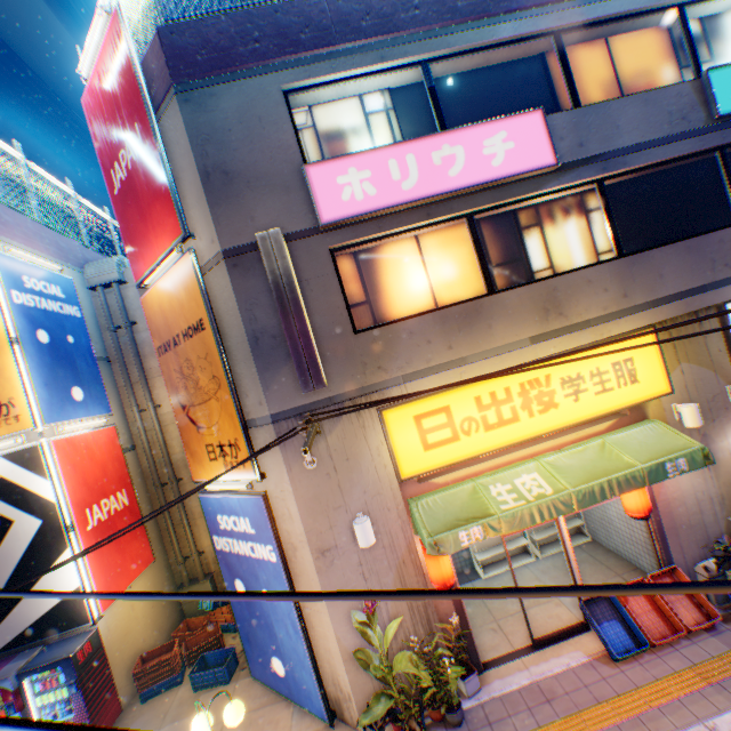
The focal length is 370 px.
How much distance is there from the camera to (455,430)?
6797 millimetres

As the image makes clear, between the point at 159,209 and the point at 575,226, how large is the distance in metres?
8.36

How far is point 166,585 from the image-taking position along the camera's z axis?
37.7 feet

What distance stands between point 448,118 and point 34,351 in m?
11.0

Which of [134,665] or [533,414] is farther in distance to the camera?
[134,665]

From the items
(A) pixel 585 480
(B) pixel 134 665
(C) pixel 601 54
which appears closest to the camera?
(A) pixel 585 480

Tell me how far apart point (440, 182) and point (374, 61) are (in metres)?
2.57

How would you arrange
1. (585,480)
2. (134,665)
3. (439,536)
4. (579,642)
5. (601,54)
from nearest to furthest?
(439,536), (585,480), (579,642), (601,54), (134,665)

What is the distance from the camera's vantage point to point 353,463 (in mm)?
6500

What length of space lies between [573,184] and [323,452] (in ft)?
22.8

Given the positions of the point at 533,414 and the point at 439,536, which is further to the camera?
the point at 533,414

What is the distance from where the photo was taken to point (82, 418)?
32.5 feet

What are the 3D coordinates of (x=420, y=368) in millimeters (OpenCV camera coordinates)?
(1007, 52, 6645)

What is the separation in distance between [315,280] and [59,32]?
20.9 meters

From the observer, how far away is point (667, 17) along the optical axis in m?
7.68

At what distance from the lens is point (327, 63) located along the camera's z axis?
21.7 ft

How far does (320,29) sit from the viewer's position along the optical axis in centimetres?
660

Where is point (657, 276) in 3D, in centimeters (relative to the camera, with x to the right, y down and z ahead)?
(565, -172, 708)

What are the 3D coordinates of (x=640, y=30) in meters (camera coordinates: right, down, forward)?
(5.87, -7.17, 7.81)

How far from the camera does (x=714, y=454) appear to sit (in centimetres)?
740

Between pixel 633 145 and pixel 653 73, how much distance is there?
2357 mm

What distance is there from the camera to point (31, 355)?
880 centimetres

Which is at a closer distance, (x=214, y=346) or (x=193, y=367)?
(x=214, y=346)
